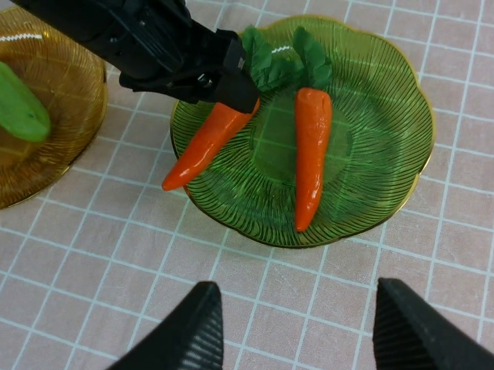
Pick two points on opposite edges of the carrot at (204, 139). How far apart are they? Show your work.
True size ~ 2.6 cm
Opposite edges: (196, 132), (218, 151)
Apparent size = sqrt((218 - 196)**2 + (151 - 132)**2) = 29 px
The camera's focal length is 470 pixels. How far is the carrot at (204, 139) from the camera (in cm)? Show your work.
Depth = focal length * true size / apparent size = 470 * 2.6 / 29 = 42.1 cm
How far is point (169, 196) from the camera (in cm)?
46.9
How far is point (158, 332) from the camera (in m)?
0.09
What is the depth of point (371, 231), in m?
0.44
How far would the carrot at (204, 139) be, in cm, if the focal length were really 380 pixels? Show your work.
Depth = focal length * true size / apparent size = 380 * 2.6 / 29 = 34.1 cm
